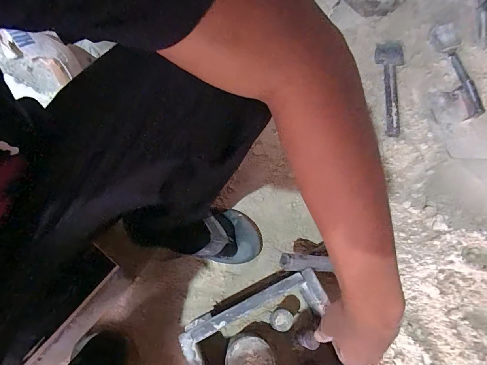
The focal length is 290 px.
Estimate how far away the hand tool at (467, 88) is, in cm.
79.9
